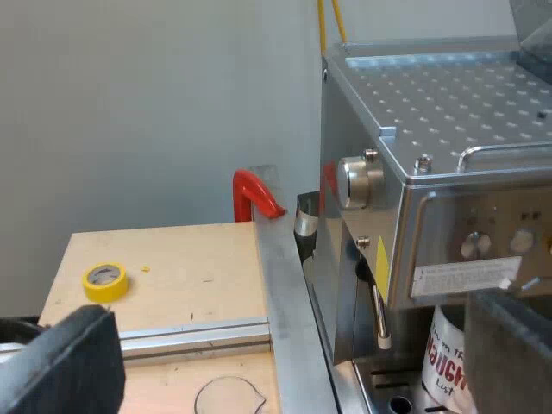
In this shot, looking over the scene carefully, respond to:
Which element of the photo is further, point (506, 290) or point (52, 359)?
point (506, 290)

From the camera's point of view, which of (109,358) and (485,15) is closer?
(109,358)

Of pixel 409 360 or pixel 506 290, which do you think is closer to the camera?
pixel 506 290

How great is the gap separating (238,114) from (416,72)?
514 millimetres

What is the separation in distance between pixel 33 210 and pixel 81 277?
0.293m

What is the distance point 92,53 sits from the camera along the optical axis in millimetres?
823

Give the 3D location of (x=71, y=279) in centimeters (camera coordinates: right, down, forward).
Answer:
(-28.8, 8.1, 71.7)

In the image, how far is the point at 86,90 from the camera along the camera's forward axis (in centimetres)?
85.0

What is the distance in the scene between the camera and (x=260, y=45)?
854mm

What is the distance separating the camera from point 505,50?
46.1 centimetres

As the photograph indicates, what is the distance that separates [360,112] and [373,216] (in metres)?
0.077

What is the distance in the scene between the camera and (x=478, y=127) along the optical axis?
0.344 metres

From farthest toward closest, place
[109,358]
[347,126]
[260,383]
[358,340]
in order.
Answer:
[260,383]
[358,340]
[347,126]
[109,358]

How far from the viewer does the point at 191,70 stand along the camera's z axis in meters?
0.857

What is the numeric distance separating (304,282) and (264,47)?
0.427 meters

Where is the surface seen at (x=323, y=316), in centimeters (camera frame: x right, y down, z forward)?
(4.4, 10.6, 57.1)

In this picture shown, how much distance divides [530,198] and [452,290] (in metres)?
0.075

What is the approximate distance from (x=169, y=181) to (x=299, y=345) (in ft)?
1.643

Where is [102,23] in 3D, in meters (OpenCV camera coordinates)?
(-0.275, -0.299, 0.803)

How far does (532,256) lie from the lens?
334mm

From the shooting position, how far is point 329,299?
0.523 m

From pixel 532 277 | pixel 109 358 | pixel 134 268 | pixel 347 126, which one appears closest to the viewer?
pixel 109 358

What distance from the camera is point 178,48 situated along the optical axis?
83.7cm
